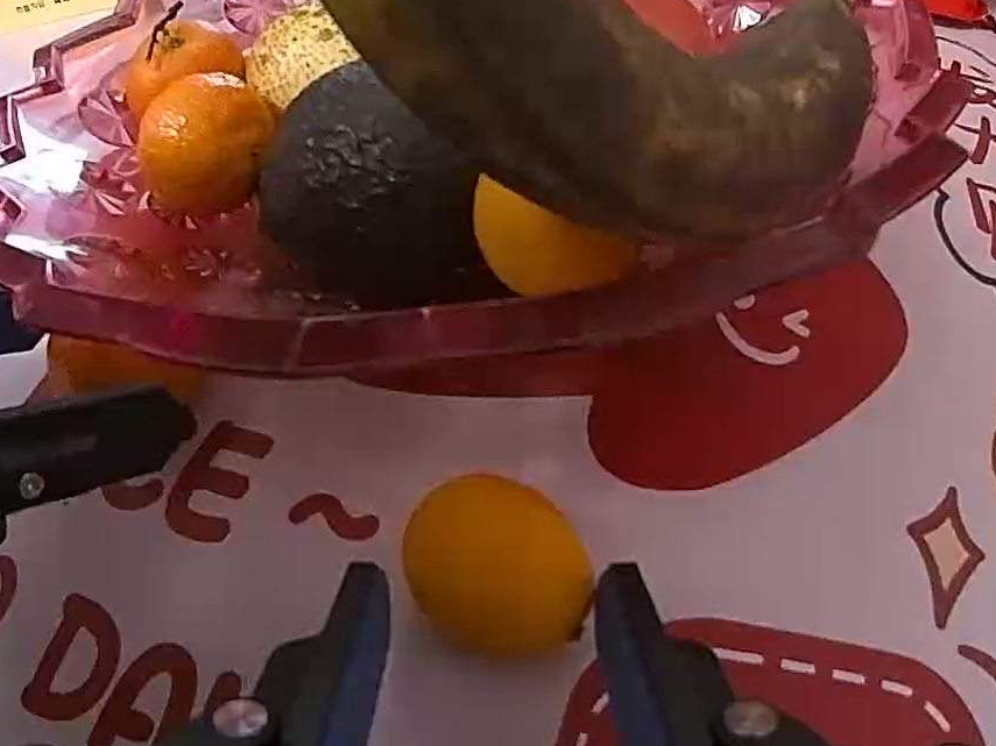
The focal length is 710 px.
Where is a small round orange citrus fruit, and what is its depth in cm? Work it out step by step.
Pixel: (499, 565)
Opposite edges: (449, 481), (544, 656)
Size in pixels = sqrt((544 - 449)**2 + (656 - 481)**2) = 199 px
Physical size ~ 3.5 cm
Depth = focal length * physical size / size in pixels = 710 * 3.5 / 199 = 12.5 cm
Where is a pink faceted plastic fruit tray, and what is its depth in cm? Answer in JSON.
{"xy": [595, 317], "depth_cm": 8.9}
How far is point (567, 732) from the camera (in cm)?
12.2
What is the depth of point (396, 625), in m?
0.138
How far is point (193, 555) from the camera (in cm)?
15.0
